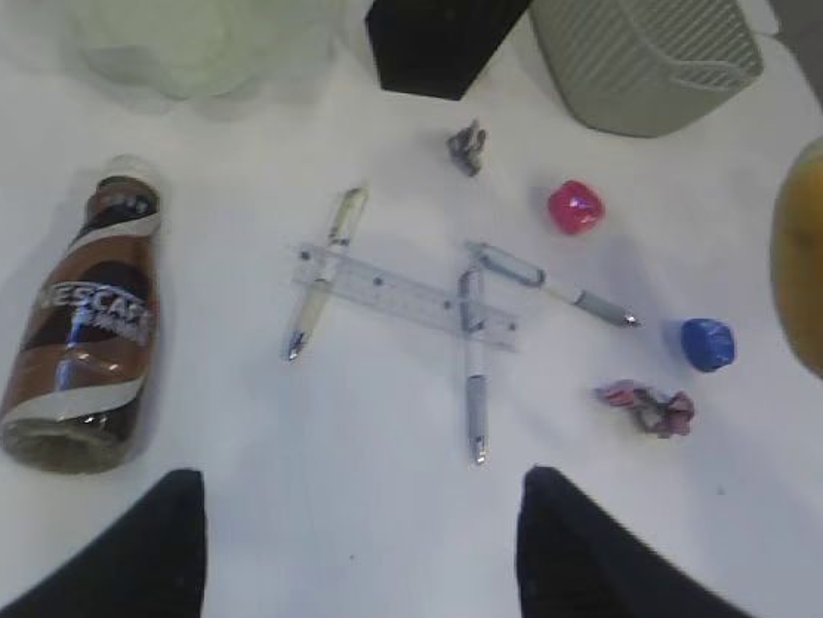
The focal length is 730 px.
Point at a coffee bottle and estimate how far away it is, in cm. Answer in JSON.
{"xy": [68, 415], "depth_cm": 30.0}
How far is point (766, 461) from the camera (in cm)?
54.2
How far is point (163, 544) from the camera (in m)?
0.094
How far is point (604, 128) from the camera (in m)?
0.634
